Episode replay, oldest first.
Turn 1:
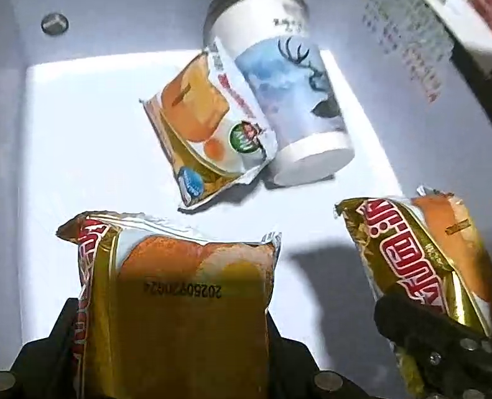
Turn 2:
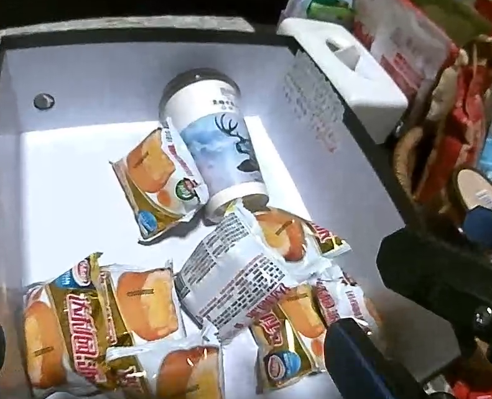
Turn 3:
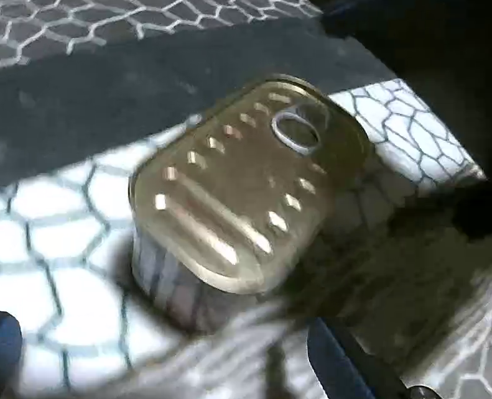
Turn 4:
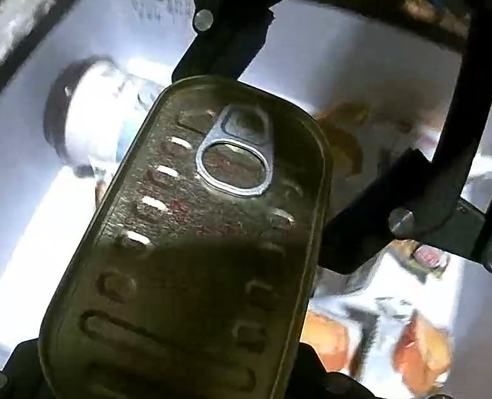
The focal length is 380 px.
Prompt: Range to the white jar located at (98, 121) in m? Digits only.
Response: 0.219

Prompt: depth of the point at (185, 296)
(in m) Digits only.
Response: 0.077

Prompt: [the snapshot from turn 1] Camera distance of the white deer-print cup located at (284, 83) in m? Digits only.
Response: 0.224

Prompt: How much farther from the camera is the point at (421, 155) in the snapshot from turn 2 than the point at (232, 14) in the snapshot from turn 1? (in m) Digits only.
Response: 0.222

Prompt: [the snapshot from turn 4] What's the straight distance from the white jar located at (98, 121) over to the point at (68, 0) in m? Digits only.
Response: 0.094

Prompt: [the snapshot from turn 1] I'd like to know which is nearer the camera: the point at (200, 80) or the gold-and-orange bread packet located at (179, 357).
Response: gold-and-orange bread packet located at (179, 357)

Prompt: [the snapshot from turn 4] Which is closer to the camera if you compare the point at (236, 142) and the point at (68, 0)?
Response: point at (236, 142)

